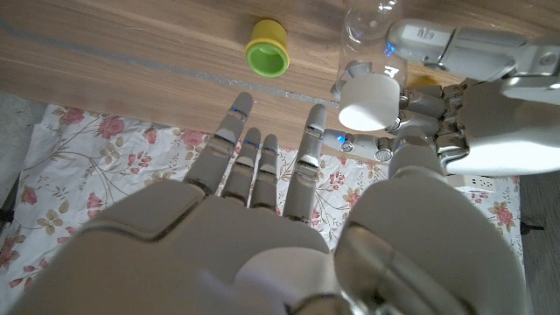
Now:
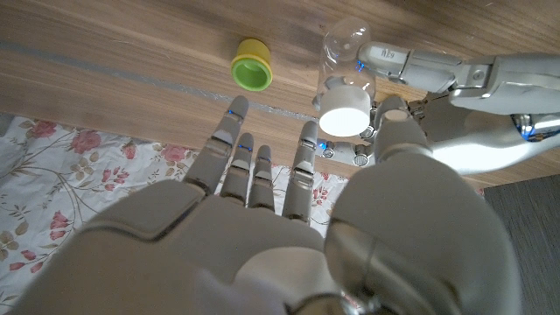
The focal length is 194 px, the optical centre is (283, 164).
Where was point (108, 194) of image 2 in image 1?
[134, 177]
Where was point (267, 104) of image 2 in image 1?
[283, 89]
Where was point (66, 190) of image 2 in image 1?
[98, 173]
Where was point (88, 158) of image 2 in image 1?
[114, 143]
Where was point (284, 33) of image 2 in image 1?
[303, 11]
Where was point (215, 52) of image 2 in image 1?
[229, 35]
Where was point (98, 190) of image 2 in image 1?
[125, 173]
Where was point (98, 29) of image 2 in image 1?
[112, 16]
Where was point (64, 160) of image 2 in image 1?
[93, 145]
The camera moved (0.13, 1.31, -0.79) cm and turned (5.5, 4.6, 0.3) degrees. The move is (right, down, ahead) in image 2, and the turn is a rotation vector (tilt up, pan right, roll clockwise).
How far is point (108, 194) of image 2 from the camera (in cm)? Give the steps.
Match in image 1: (134, 177)
Lens distortion: small
Corrected for the turn = (134, 177) rotated by (-5.5, -4.6, -0.3) degrees = (106, 198)
Shift in y = 198 − 194 = 4 px, too small to triangulate
Depth by eye ≈ 48.6 cm
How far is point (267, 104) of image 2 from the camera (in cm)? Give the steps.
Match in image 1: (283, 89)
Lens distortion: small
Corrected for the turn = (283, 89) rotated by (-5.5, -4.6, -0.3) degrees = (267, 110)
Shift in y = 110 − 104 = 6 px, too small to triangulate
Depth by eye ≈ 35.9 cm
